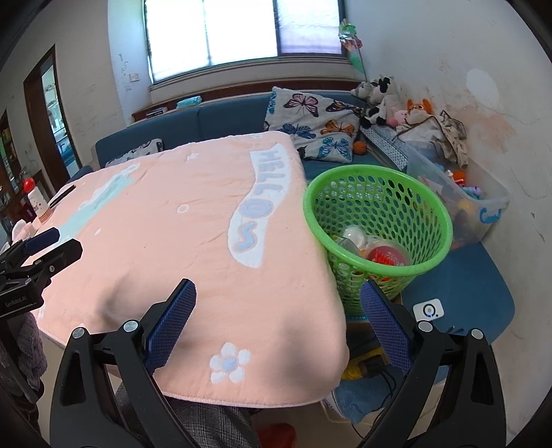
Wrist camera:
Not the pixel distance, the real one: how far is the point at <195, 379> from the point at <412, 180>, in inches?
About 19 in apart.
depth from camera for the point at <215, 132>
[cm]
I'd say 131 cm.
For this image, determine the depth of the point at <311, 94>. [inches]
Somewhere near 45 in.
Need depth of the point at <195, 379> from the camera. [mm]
Around 157 mm.
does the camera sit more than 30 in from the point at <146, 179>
No
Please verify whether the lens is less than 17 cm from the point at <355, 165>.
No
